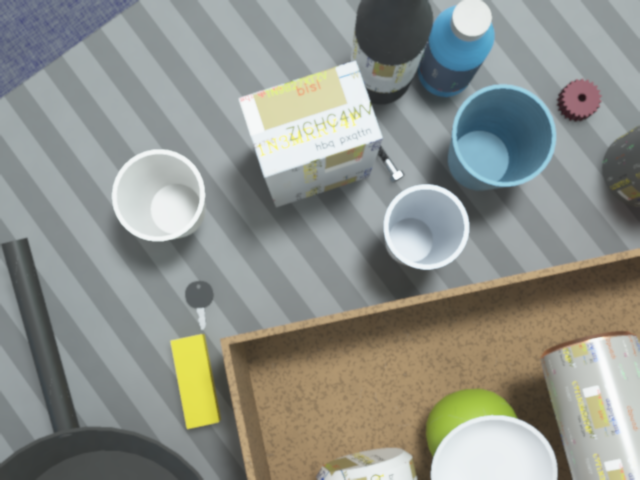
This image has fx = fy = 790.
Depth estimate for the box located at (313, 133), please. About 578 mm.
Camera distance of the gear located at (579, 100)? About 743 mm.
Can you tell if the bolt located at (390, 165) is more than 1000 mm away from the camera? No.
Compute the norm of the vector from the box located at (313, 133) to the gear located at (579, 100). About 304 mm.
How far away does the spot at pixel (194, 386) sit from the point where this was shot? About 700 mm.
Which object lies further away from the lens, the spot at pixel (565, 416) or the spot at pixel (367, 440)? The spot at pixel (367, 440).
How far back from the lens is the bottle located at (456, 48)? About 639 mm.
